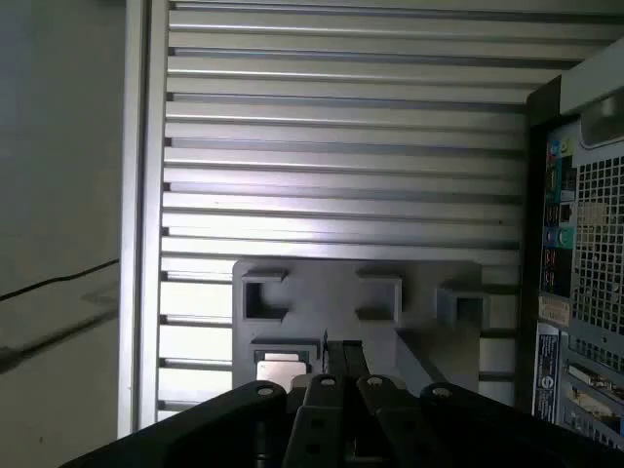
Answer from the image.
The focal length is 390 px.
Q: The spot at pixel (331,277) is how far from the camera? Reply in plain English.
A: The camera is 33.5 cm from the spot at pixel (331,277).
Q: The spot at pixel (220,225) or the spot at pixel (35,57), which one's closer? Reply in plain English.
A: the spot at pixel (220,225)
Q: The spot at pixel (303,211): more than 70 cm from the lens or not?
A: nope
